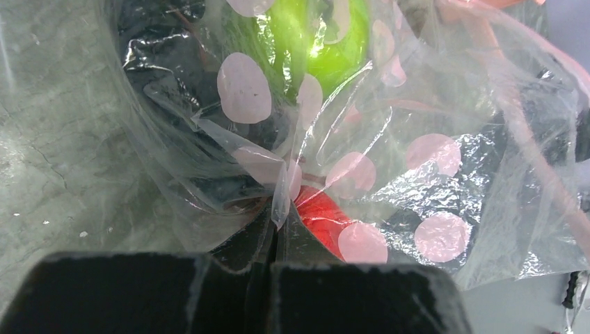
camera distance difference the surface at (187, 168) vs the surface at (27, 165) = 0.035 m
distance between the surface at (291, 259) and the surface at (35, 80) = 0.140 m
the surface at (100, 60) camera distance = 0.144 m
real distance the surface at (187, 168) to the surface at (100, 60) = 0.066 m
